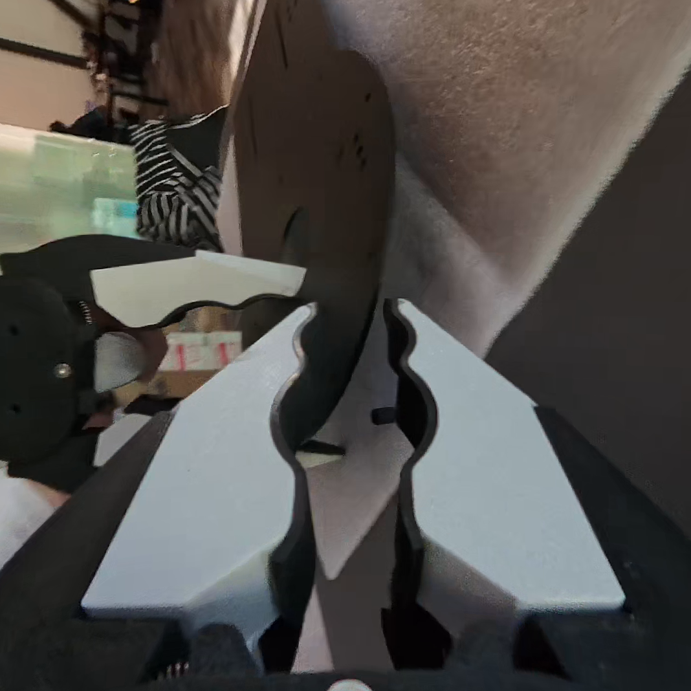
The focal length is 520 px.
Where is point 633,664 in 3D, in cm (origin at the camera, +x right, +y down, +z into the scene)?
(3.2, 3.5, 5.6)

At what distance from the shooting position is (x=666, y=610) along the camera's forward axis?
0.061 meters

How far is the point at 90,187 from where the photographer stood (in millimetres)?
3439

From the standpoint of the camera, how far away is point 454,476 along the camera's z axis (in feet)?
0.264

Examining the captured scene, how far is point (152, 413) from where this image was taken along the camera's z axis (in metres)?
0.212

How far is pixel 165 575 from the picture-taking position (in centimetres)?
6.7

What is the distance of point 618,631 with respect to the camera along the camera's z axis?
6.0 centimetres

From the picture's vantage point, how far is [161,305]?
0.685 feet

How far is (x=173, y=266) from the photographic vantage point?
0.209 m

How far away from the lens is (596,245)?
124mm
